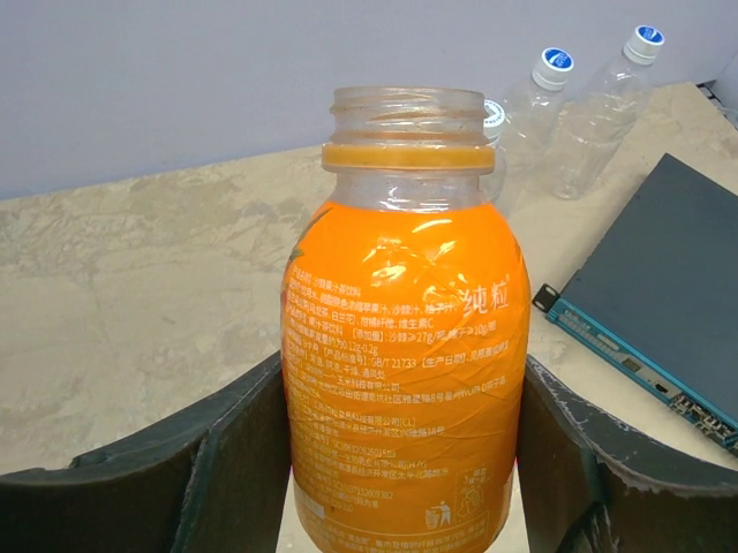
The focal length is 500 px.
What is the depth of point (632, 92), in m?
0.499
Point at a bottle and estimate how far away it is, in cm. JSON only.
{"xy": [405, 334], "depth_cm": 9.8}
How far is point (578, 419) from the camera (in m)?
0.092
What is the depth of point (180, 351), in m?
0.456
